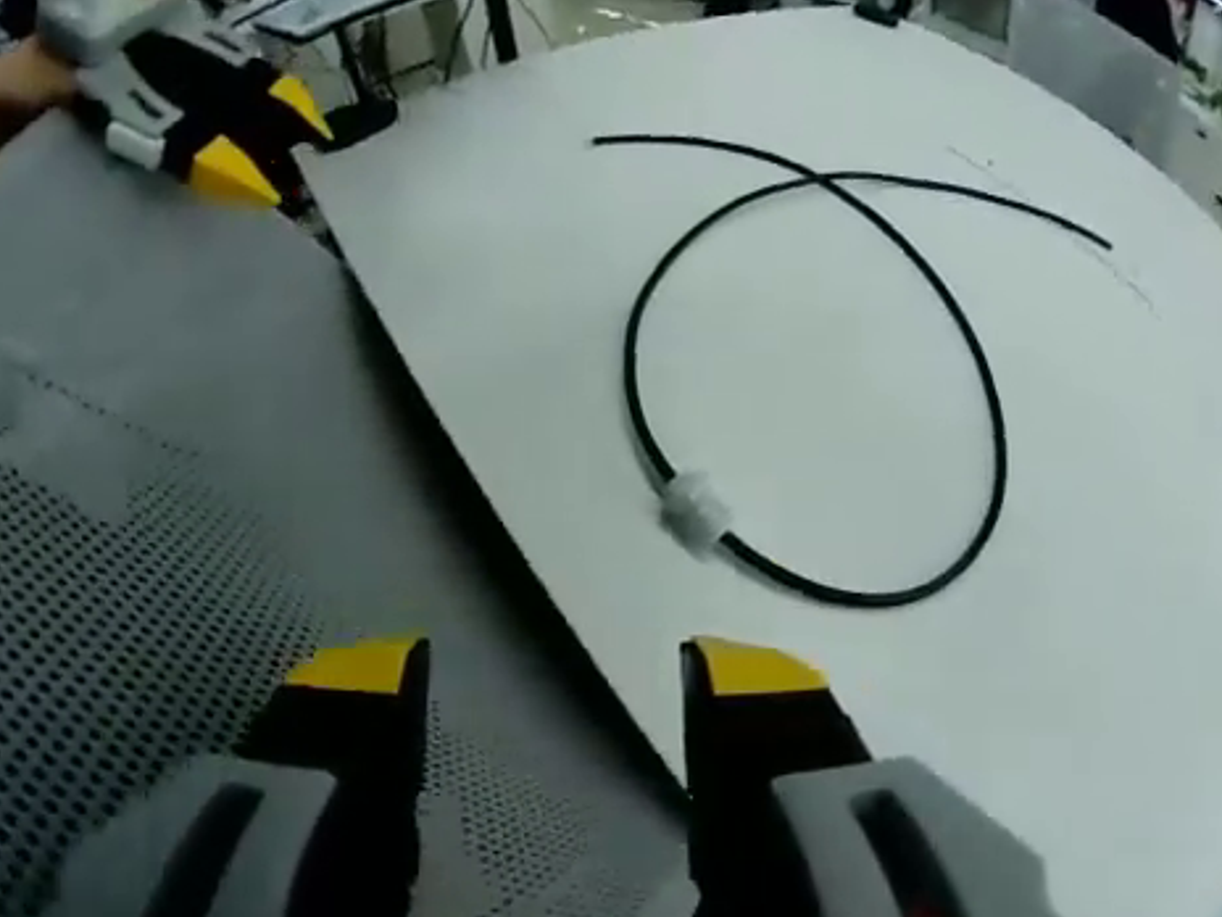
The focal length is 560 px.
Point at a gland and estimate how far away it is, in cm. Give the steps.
Pixel: (696, 515)
Opposite edges: (670, 483), (719, 542)
Apparent span = sqrt((719 - 670)^2 + (542 - 483)^2) = 77 px
True span: about 3.4 cm
Depth = focal length * true span / apparent span = 560 * 3.4 / 77 = 24.7 cm
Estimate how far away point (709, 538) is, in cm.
23.1
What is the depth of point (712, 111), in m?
0.493
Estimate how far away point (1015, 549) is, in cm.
21.1
